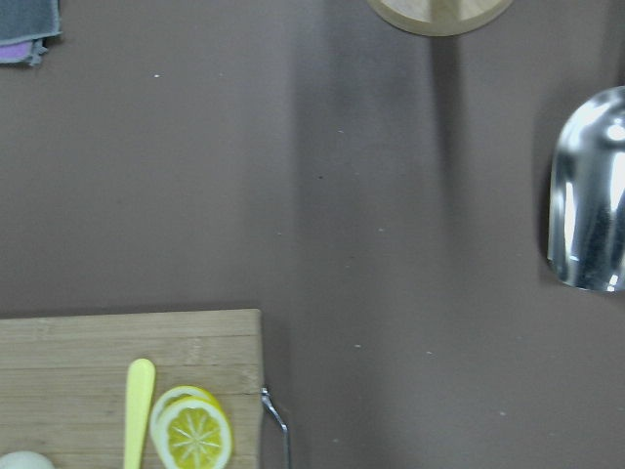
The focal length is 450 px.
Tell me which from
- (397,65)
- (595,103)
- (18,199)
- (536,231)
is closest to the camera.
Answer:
(595,103)

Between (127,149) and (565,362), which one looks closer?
(565,362)

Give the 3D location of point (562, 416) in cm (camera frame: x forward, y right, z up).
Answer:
(34.0, 18.8, -13.9)

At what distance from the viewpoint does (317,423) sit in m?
0.362

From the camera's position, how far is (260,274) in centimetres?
38.6

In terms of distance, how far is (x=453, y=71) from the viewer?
1.274ft

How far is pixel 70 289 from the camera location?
0.406 metres

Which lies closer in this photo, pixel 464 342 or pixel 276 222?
pixel 464 342

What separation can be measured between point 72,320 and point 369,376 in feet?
0.834

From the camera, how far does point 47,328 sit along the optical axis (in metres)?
0.386

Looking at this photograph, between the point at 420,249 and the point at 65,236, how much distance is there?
31.8cm

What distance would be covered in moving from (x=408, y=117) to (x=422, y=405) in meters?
0.236

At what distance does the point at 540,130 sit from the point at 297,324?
25.7cm

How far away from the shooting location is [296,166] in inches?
15.55

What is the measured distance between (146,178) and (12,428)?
23.9 cm

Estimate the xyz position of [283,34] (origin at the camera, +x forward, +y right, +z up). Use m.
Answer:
(0.414, -0.028, 0.182)

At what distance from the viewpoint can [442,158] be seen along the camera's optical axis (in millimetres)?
379

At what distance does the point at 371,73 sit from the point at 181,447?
1.125 feet

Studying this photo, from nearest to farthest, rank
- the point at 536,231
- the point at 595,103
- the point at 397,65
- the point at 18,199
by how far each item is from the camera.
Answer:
the point at 595,103 < the point at 536,231 < the point at 397,65 < the point at 18,199

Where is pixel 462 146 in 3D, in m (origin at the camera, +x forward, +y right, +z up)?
(0.379, 0.125, 0.073)

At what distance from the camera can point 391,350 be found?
36.3 centimetres

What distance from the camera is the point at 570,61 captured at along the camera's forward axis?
376 millimetres
